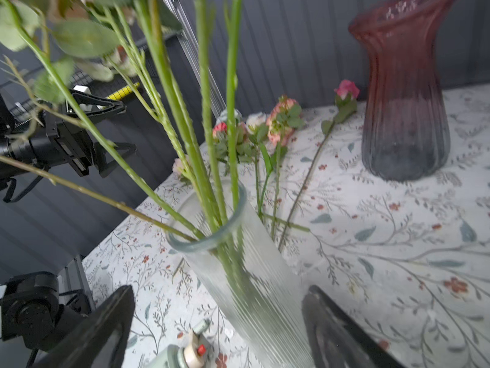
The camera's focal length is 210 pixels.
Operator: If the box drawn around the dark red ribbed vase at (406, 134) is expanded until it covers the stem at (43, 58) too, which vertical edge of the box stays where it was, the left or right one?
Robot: right
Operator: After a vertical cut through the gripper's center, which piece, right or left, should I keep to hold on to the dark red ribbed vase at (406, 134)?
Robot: right
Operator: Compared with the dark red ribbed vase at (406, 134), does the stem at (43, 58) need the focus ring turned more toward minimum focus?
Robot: yes
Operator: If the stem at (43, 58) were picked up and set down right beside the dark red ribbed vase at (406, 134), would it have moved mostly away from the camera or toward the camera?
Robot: away from the camera
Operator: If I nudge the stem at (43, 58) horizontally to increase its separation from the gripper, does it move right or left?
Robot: left
